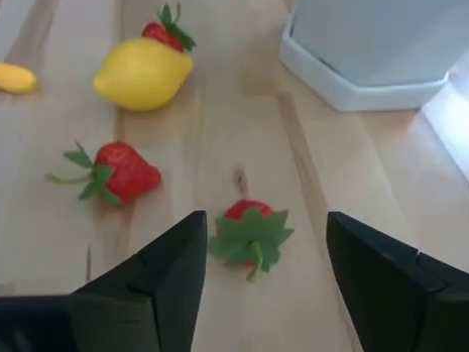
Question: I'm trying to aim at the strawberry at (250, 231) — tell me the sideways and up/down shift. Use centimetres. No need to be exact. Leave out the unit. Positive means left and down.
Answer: [+1, +2]

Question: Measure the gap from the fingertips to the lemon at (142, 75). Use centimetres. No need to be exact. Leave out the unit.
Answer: 13

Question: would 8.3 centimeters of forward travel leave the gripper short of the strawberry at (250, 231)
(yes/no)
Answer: no

